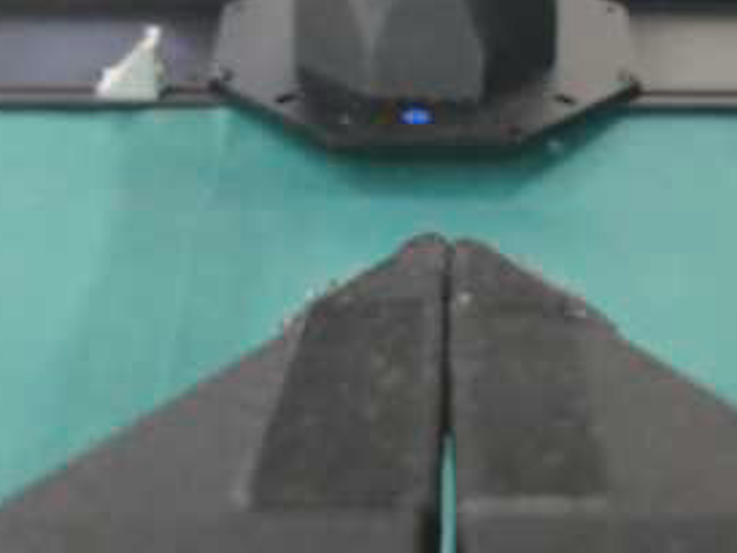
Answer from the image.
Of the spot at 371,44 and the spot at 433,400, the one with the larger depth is the spot at 371,44.
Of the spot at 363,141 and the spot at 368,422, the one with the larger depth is the spot at 363,141.
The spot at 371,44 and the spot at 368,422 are 67 centimeters apart.
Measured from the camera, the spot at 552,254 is 71 centimeters away.
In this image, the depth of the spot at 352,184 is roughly 77 centimeters.
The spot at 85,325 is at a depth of 67 centimeters.
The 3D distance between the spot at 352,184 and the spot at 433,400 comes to 65 centimeters.
